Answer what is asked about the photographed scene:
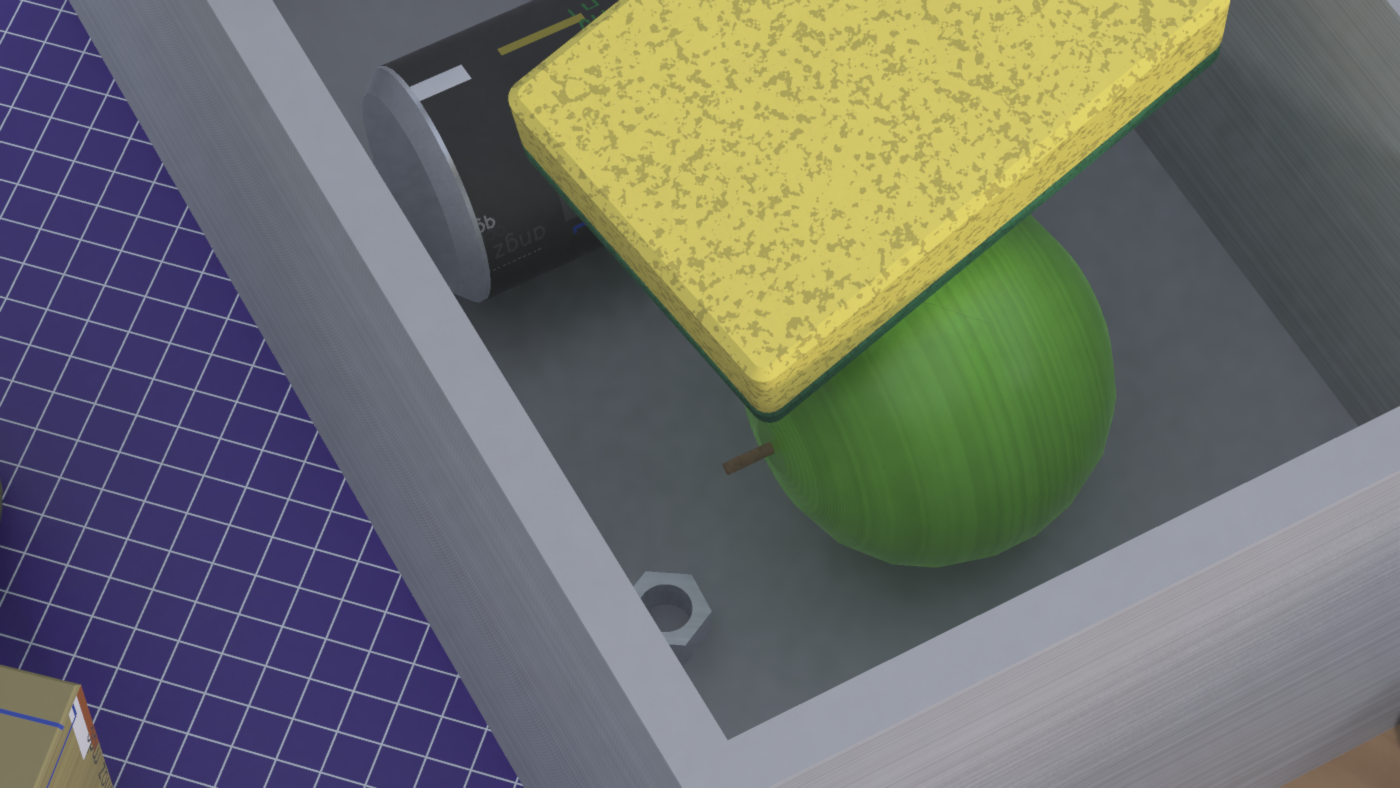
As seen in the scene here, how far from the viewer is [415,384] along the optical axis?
636 millimetres

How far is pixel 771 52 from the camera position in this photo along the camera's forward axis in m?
0.659

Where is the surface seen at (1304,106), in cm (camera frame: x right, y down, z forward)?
(11.9, -5.7, 71.0)

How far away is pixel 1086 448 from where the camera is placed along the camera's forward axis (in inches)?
27.28

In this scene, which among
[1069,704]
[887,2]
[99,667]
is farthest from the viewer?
[99,667]

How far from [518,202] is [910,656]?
17.6 cm

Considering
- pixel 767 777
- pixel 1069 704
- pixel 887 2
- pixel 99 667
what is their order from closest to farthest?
pixel 767 777, pixel 1069 704, pixel 887 2, pixel 99 667

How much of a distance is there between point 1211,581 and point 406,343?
14.4 cm

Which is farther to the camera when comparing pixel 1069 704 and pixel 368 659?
pixel 368 659

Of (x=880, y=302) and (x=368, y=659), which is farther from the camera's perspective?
(x=368, y=659)

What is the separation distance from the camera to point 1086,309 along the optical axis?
69.2 centimetres

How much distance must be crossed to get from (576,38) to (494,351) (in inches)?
4.45

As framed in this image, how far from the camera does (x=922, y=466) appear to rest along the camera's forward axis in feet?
2.226

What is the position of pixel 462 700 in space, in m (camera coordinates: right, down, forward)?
(-0.047, 0.061, 0.720)

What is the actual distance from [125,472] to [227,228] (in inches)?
2.16

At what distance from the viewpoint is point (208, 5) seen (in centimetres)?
66.1

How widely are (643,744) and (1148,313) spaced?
21.6cm

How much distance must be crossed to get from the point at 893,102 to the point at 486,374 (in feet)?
0.310

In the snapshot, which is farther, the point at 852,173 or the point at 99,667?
the point at 99,667

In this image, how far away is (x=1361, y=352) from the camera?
73.4 centimetres

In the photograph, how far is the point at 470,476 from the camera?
0.626m

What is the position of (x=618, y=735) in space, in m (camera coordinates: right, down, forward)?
(-0.014, 0.057, 0.605)

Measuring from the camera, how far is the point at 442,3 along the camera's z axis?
0.807m
